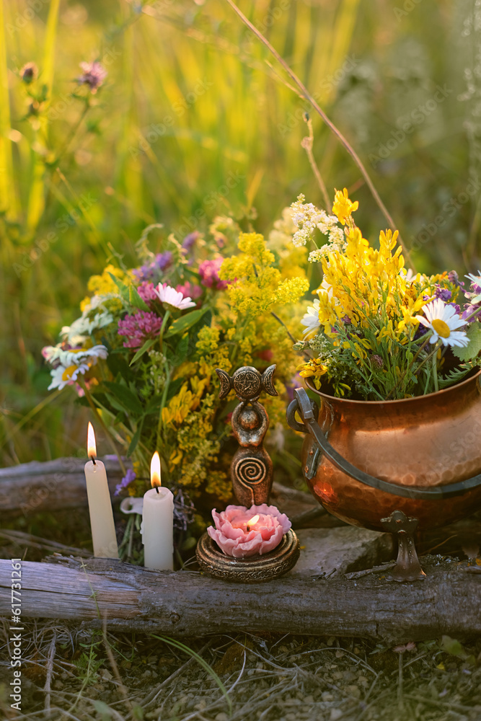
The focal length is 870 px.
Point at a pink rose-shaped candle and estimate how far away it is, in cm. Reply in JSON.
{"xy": [248, 529], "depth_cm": 66.1}
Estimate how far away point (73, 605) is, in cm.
64.6
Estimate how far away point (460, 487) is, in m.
0.61
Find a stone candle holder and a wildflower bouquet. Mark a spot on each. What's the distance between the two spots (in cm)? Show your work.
Stone candle holder: at (249, 484), depth ~ 69.0 cm
Wildflower bouquet: at (179, 350), depth ~ 71.0 cm
Difference across the image ~ 12.2 cm
Depth difference = 71.0 - 69.0 = 2.0 cm
Straight-line distance = sqrt(difference across the image**2 + depth difference**2) = sqrt(12.2**2 + 2.0**2) = 12.4 cm
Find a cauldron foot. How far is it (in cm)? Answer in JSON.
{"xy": [404, 547], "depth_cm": 62.8}
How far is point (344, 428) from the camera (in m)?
0.64
